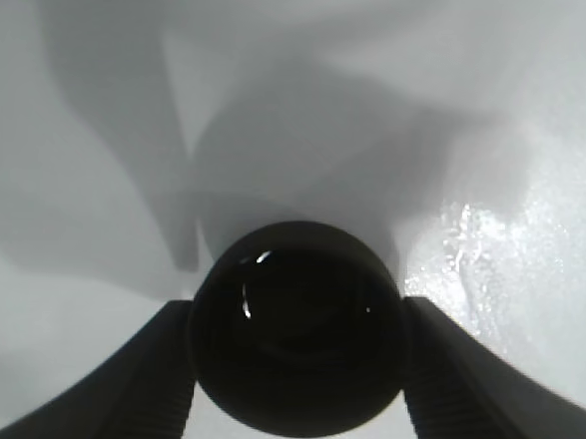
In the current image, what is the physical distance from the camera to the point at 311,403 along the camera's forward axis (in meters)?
0.130

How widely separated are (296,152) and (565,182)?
74 millimetres

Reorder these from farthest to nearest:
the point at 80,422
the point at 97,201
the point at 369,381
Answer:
the point at 97,201
the point at 369,381
the point at 80,422

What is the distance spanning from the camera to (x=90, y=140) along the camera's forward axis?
14.1cm

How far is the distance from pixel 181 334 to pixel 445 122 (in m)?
0.087

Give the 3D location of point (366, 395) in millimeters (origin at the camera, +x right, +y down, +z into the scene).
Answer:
(18, 43, 125)

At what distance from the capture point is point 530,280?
0.494 feet

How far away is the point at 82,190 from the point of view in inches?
5.77

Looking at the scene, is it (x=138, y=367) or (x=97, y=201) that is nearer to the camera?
(x=138, y=367)

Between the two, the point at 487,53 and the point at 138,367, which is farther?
the point at 487,53

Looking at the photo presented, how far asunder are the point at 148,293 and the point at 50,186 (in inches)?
1.72

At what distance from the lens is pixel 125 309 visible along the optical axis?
0.529 feet

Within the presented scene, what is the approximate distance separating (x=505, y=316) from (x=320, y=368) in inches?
2.41

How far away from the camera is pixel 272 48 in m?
0.130

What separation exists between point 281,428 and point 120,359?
0.180 feet

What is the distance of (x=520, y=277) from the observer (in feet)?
0.493

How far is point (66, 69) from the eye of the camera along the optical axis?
0.134 m

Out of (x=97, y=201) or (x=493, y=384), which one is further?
(x=97, y=201)

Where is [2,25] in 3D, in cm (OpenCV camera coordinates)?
(-7.7, -5.1, 13.0)

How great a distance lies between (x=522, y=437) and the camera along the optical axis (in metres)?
0.065

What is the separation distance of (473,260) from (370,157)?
0.145ft

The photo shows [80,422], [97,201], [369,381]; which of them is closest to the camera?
[80,422]

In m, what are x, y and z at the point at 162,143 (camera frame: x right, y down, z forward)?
(-0.037, -0.022, 0.140)
